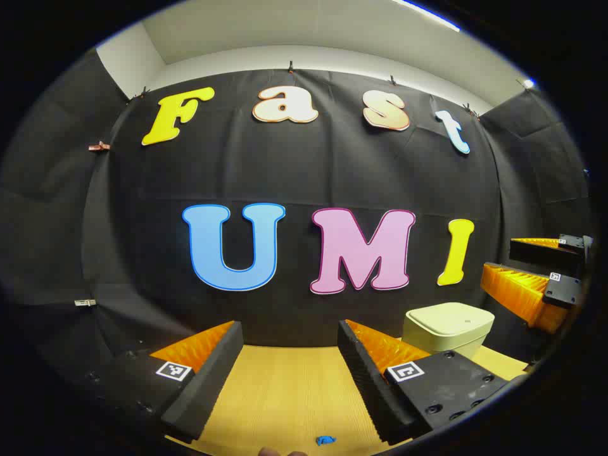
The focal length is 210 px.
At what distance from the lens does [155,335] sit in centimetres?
53.6

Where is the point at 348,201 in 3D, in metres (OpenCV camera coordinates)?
(0.142, -0.096, 0.636)

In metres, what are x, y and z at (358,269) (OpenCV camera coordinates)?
(0.178, 0.152, 0.631)

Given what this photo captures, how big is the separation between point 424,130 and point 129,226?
1294mm

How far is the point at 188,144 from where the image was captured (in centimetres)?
58.9

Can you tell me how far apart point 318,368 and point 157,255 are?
0.73 meters

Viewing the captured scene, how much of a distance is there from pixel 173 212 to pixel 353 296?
693 millimetres

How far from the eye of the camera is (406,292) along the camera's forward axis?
2.121 feet

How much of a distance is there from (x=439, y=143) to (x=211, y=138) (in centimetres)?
95.4

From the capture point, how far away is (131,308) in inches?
20.17

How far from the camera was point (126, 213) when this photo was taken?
1.806 ft

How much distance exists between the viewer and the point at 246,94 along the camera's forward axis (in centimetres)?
62.3

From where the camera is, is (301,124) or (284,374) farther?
(301,124)

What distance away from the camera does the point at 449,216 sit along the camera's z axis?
674mm

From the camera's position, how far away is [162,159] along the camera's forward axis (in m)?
0.58

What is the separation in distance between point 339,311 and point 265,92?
0.99m

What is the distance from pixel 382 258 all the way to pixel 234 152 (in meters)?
0.64

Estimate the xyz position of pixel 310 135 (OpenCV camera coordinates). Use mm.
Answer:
(26, -362, 635)

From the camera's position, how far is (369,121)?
664 mm

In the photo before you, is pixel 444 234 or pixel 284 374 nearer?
pixel 284 374
